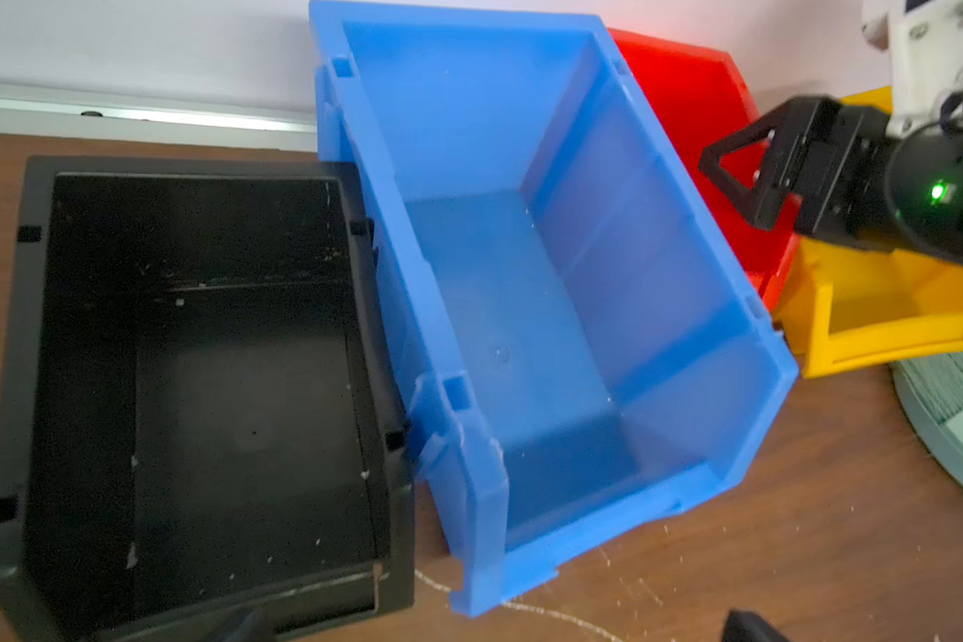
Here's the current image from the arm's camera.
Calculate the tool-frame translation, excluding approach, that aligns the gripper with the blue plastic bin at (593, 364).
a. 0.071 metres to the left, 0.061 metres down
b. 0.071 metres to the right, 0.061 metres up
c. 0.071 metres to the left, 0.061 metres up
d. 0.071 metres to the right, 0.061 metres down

d

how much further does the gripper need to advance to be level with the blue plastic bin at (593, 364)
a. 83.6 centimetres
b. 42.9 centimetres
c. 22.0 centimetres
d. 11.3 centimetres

c

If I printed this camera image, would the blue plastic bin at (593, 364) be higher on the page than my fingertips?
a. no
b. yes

b

